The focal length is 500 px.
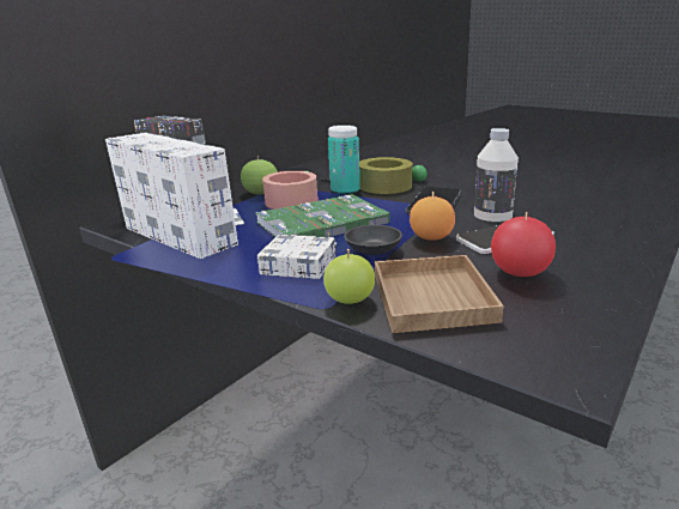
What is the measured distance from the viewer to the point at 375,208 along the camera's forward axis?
0.87 metres

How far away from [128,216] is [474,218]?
57.4cm

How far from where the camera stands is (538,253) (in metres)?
0.60

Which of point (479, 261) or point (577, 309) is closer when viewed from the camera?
point (577, 309)

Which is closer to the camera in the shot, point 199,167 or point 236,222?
point 199,167

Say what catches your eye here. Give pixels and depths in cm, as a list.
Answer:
- bottle (496, 179): 81.1 cm
- box (297, 256): 66.7 cm
- bowl (373, 238): 77.4 cm

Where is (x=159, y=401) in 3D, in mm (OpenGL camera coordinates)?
(-460, -384, -1370)

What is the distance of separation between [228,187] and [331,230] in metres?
0.17

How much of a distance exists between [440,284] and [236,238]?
329mm

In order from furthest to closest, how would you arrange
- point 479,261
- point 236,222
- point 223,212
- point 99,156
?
point 99,156, point 236,222, point 223,212, point 479,261

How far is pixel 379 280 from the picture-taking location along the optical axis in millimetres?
630

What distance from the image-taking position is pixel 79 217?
1.11 m

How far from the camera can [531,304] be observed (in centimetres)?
57.6

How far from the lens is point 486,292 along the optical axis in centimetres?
58.1

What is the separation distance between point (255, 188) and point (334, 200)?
6.85 inches

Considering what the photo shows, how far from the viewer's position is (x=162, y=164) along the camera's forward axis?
0.73m

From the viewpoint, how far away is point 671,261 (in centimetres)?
66.4

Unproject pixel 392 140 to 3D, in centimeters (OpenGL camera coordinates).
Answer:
(16.2, 34.3, -150.7)
